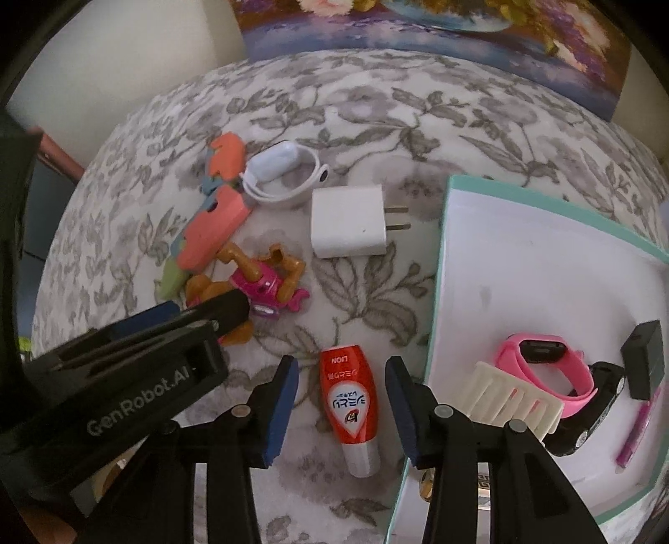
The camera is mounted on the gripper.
[INFO] the pink watch seen at (547, 368) camera depth: 115 mm
[INFO] estimated depth of the white charger seen at (347, 224): 137 mm
[INFO] range the teal-rimmed box seen at (439, 272) to the red tube seen at (349, 401): 78 mm
